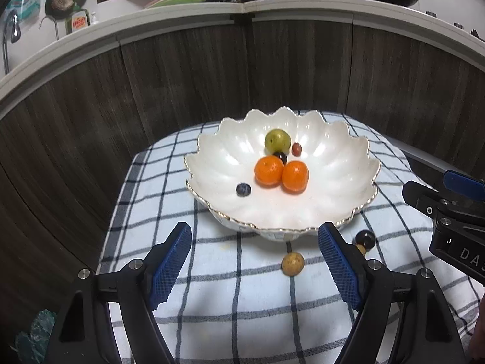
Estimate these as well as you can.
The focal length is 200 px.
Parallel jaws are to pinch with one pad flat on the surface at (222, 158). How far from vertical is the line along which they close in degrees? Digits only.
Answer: 47
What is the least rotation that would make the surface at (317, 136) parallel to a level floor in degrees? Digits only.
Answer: 50
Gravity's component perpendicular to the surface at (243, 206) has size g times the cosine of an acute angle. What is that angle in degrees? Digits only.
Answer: 10
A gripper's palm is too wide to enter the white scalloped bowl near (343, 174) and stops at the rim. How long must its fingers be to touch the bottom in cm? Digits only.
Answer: 6.2
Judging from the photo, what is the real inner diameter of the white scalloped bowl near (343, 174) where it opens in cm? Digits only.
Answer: 27.5
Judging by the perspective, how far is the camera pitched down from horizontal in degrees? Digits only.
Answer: 43
